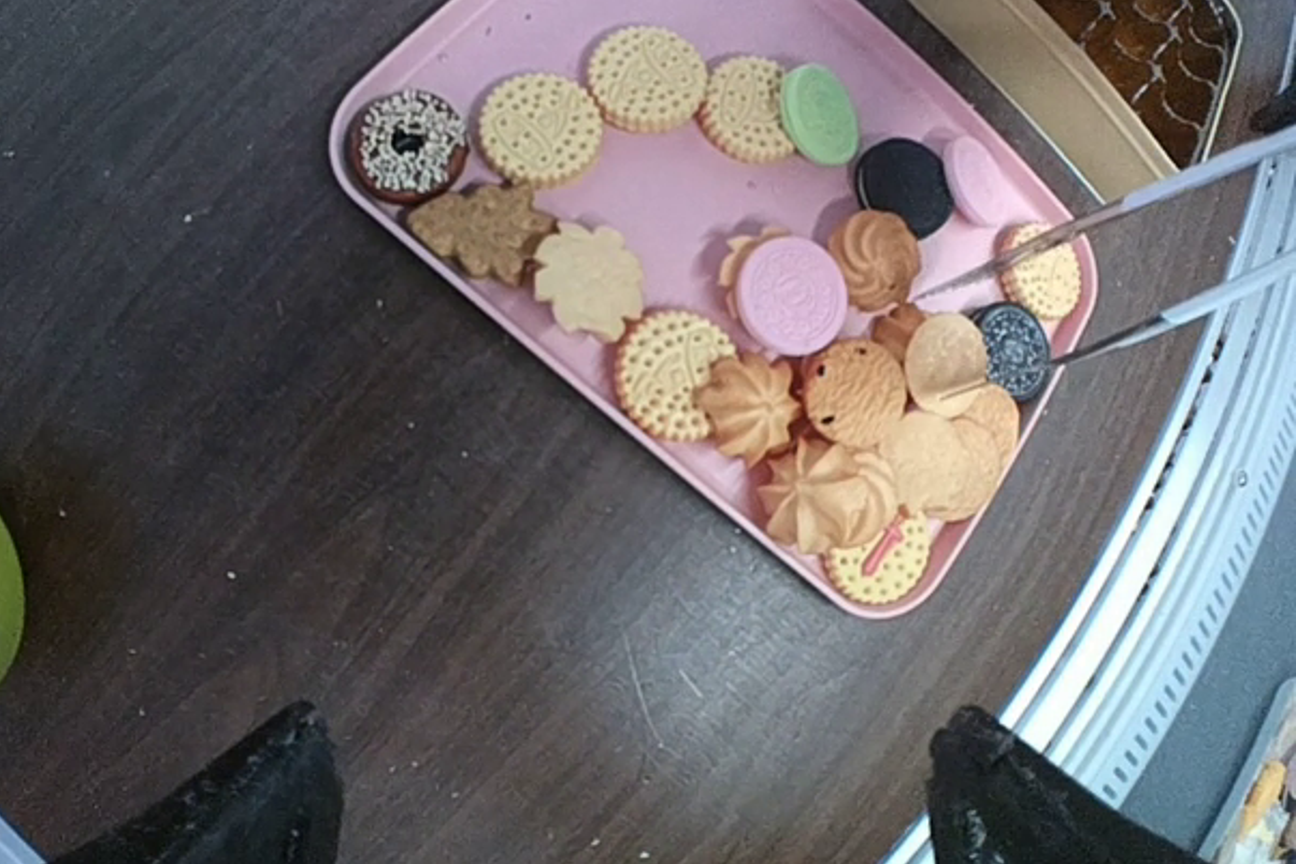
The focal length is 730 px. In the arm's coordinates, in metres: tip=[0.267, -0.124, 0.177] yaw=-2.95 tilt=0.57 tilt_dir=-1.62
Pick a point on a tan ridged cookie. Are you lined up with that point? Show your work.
Tan ridged cookie: pixel (538, 123)
Spot straight below the gripper: (562, 582)
Gap right in the picture ≈ -0.014 m
Gap up in the picture ≈ 0.172 m
Picture right, in the arm's axes = (cos(yaw), sin(yaw)) = (cos(-2.95), sin(-2.95)) = (-0.982, -0.190)
Picture up, in the arm's axes = (-sin(yaw), cos(yaw)) = (0.190, -0.982)
Move = gap right × picture right + gap up × picture up = -0.014 × (-0.982, -0.190) + 0.172 × (0.190, -0.982) = (0.046, -0.166) m
Goal = tip + move = (0.267, -0.124) + (0.046, -0.166) = (0.313, -0.290) m
Distance to move = √(0.046² + (-0.166)²) = 0.172 m
Lined up (within 0.02 m)? 0.172 ≥ 0.02, so no
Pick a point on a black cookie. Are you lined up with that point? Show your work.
Black cookie: pixel (901, 179)
Spot straight below the gripper: (562, 582)
Gap right in the picture ≈ 0.140 m
Gap up in the picture ≈ 0.163 m
Picture right, in the arm's axes = (cos(yaw), sin(yaw)) = (cos(-2.95), sin(-2.95)) = (-0.982, -0.190)
Picture up, in the arm's axes = (-sin(yaw), cos(yaw)) = (0.190, -0.982)
Move = gap right × picture right + gap up × picture up = 0.140 × (-0.982, -0.190) + 0.163 × (0.190, -0.982) = (-0.107, -0.187) m
Goal = tip + move = (0.267, -0.124) + (-0.107, -0.187) = (0.160, -0.311) m
Distance to move = √((-0.107)² + (-0.187)²) = 0.215 m
Lined up (within 0.02 m)? 0.215 ≥ 0.02, so no
